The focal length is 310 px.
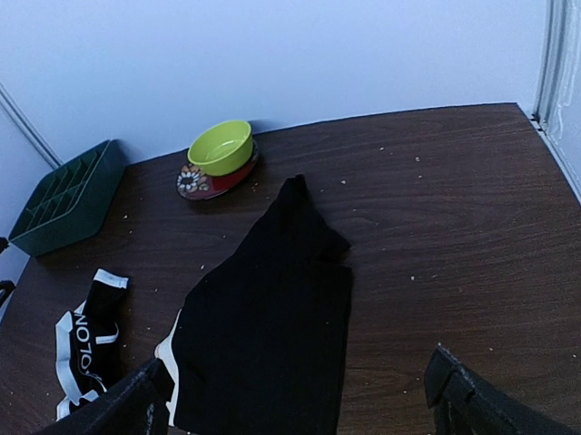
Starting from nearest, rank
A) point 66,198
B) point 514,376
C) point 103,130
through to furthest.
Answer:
point 514,376, point 66,198, point 103,130

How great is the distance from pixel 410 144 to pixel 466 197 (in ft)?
0.42

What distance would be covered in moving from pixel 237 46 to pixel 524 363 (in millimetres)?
569

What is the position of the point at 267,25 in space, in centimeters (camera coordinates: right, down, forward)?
(-4.3, -29.4, 41.4)

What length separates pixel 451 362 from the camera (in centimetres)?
8.0

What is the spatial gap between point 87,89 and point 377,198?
0.63 metres

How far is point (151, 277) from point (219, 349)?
6.86 inches

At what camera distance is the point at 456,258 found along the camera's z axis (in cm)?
30.3

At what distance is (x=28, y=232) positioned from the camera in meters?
0.49

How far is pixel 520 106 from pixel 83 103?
895 millimetres

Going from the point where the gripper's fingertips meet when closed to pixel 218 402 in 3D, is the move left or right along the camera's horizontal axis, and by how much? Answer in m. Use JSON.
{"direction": "left", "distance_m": 0.081}

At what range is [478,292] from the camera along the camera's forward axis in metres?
0.27

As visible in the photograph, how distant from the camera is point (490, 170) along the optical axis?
359 mm

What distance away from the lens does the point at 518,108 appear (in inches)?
16.47

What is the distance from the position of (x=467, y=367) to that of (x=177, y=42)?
0.61m

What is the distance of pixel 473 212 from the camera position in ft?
1.08

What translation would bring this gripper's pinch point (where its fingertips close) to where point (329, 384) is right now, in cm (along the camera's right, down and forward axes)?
(3.1, 10.5, 16.7)

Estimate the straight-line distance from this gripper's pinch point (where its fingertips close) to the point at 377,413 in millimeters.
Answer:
199

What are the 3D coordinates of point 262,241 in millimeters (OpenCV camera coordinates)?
(-41, 33, 388)

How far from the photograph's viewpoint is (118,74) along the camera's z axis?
0.50 m

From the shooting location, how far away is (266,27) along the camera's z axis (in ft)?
1.37

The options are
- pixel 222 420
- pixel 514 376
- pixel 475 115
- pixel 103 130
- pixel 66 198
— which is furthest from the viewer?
pixel 103 130

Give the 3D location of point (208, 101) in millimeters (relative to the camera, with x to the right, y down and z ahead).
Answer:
(-162, -212, 534)

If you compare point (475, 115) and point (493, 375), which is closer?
point (493, 375)

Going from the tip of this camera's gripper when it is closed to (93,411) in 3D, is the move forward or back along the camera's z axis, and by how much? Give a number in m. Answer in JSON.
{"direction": "back", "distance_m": 0.037}

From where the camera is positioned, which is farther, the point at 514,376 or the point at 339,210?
the point at 339,210

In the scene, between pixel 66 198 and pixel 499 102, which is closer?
pixel 499 102
